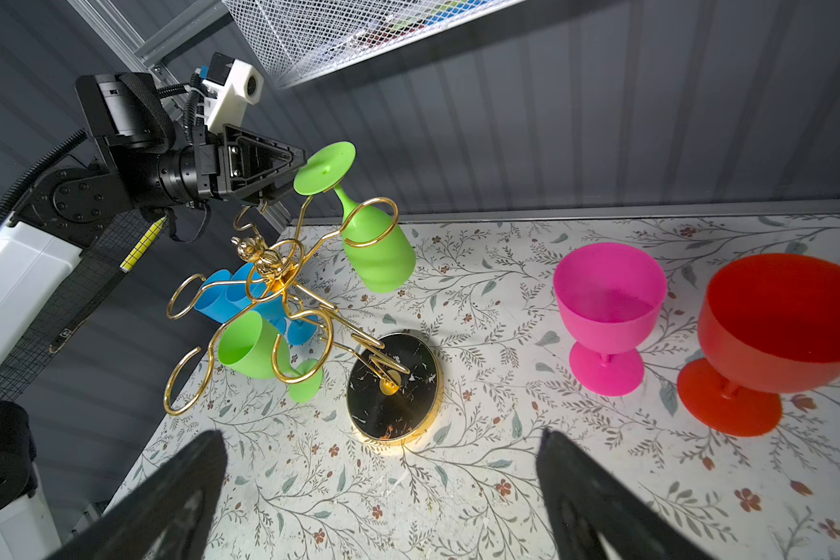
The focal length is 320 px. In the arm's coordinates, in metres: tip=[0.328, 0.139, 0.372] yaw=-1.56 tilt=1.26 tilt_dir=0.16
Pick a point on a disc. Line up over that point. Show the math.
Disc: pixel (390, 419)
Spot straight below the gripper: (525, 551)
Offset right in the image ≈ -0.139 m
Offset up in the image ≈ 0.140 m
Image right, in the arm's axes = (cos(yaw), sin(yaw)) = (cos(-1.56), sin(-1.56)) = (0.011, -1.000)
Image up, in the arm's axes = (-sin(yaw), cos(yaw)) = (1.000, 0.011)
Move = offset right × image right + offset up × image up = -0.139 × (0.011, -1.000) + 0.140 × (1.000, 0.011) = (0.138, 0.141) m
Target = tip + move = (0.328, 0.139) + (0.138, 0.141) = (0.466, 0.280) m
Distance to move = √(0.138² + 0.141²) = 0.197 m
Lined up before the move (within 0.02 m)? 0.197 ≥ 0.02, so no
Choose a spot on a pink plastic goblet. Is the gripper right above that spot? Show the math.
Pink plastic goblet: pixel (610, 279)
Spot straight below the gripper: (525, 551)
Offset right in the image ≈ 0.157 m
Offset up in the image ≈ 0.186 m
Image right, in the arm's axes = (cos(yaw), sin(yaw)) = (cos(-1.56), sin(-1.56)) = (0.011, -1.000)
Image up, in the arm's axes = (-sin(yaw), cos(yaw)) = (1.000, 0.011)
Move = offset right × image right + offset up × image up = 0.157 × (0.011, -1.000) + 0.186 × (1.000, 0.011) = (0.188, -0.155) m
Target = tip + move = (0.328, 0.139) + (0.188, -0.155) = (0.516, -0.016) m
Distance to move = √(0.188² + (-0.155)²) = 0.244 m
Lined up (within 0.02 m)? 0.244 ≥ 0.02, so no
